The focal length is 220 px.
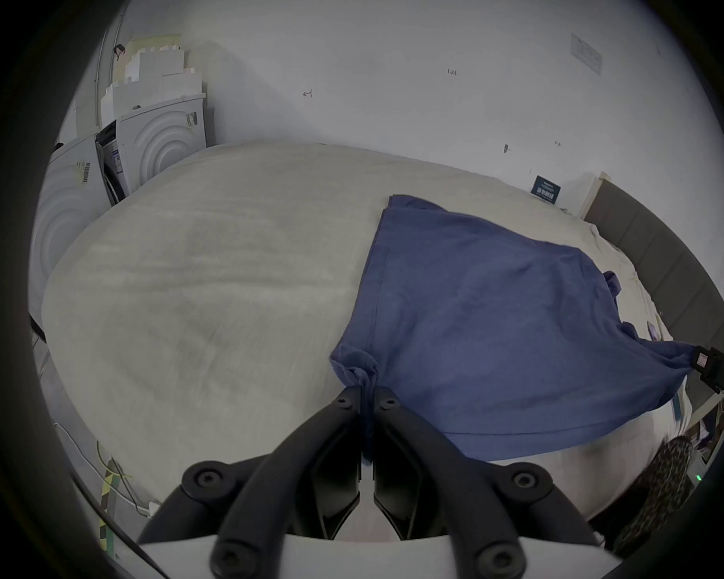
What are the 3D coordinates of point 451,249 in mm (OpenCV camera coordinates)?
(129, -58, 303)

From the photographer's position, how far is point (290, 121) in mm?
892

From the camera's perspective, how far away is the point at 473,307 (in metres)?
0.246

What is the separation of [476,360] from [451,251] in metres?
0.162

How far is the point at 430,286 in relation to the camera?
0.256 m

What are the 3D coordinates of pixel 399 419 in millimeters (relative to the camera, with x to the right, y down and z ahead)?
(14, 49, 74)

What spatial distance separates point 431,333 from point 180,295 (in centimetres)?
30.2

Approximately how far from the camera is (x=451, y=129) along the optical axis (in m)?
0.799

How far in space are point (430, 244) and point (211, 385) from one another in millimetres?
316

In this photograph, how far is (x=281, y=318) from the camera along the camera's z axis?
0.221 m

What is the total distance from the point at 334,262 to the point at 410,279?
0.329 ft

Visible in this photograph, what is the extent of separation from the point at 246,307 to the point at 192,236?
0.686 feet

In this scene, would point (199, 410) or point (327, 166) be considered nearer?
point (199, 410)

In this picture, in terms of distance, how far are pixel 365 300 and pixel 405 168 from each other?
0.610 meters

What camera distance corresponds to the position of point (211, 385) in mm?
162

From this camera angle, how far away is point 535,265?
0.310 m

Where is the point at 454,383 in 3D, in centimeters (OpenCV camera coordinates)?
(8.6, 8.8, 18.5)

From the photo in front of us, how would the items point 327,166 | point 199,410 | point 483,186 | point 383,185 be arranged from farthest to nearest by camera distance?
point 483,186
point 327,166
point 383,185
point 199,410

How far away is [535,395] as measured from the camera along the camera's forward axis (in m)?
0.173

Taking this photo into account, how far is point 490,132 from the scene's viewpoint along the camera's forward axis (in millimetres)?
755

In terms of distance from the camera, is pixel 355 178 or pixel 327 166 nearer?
pixel 355 178

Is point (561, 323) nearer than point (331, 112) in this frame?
Yes

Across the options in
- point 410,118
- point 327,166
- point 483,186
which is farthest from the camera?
point 410,118
